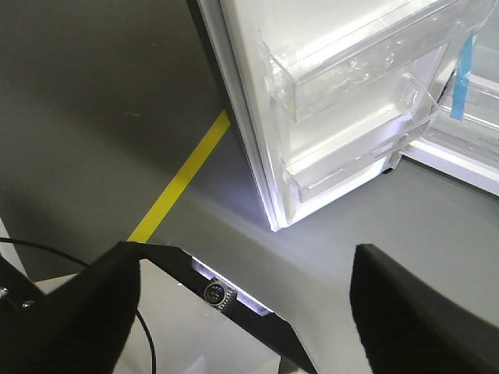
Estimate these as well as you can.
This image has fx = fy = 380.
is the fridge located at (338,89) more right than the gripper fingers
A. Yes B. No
A
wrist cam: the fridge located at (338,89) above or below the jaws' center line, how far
Up 0.001 metres
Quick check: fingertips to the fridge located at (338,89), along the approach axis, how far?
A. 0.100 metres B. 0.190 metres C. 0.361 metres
C
